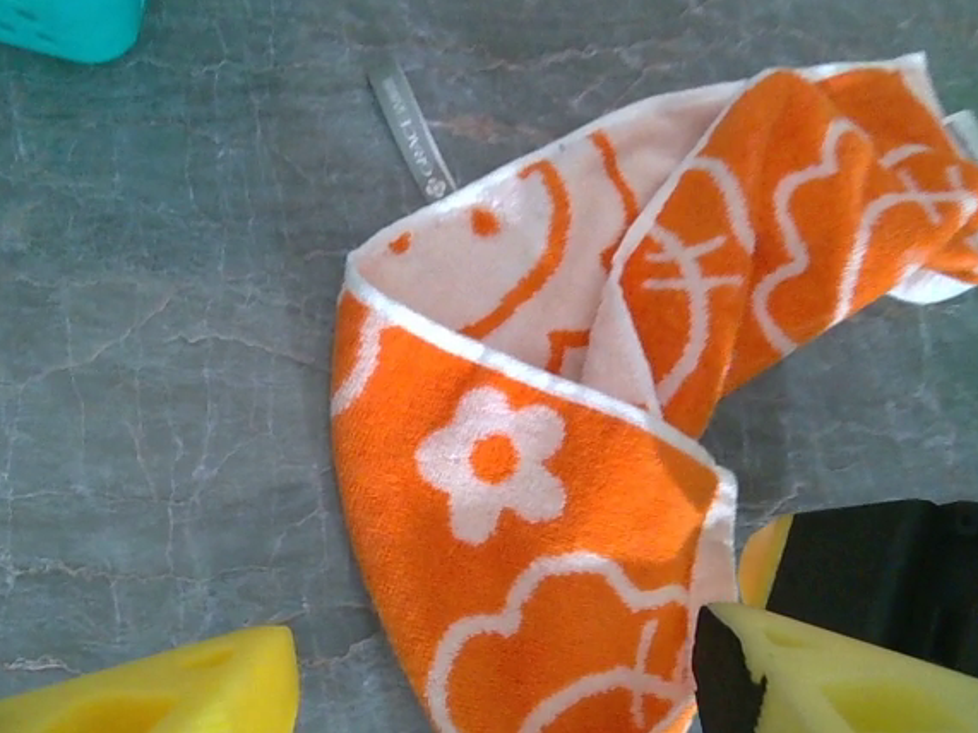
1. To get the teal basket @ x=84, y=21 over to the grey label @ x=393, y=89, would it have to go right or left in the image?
right
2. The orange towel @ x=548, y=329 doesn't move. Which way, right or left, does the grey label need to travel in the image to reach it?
right
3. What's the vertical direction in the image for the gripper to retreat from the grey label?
down
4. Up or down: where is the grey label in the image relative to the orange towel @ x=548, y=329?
up
